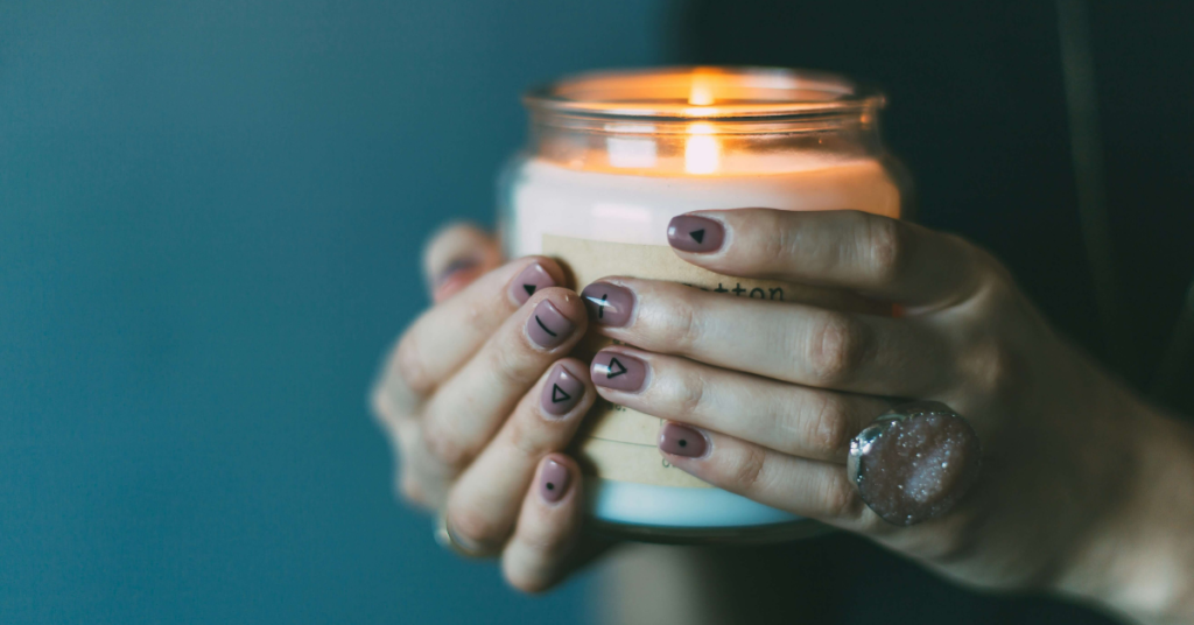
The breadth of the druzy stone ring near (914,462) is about 1 inch.
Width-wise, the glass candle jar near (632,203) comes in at 4 inches.
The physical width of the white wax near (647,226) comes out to 4 inches.
